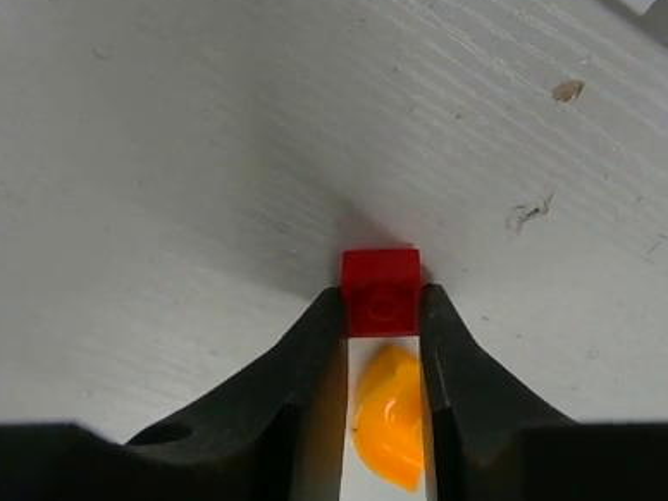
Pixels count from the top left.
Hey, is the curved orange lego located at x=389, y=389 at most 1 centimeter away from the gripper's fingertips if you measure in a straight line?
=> no
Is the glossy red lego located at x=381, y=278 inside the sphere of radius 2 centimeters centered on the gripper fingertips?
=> yes
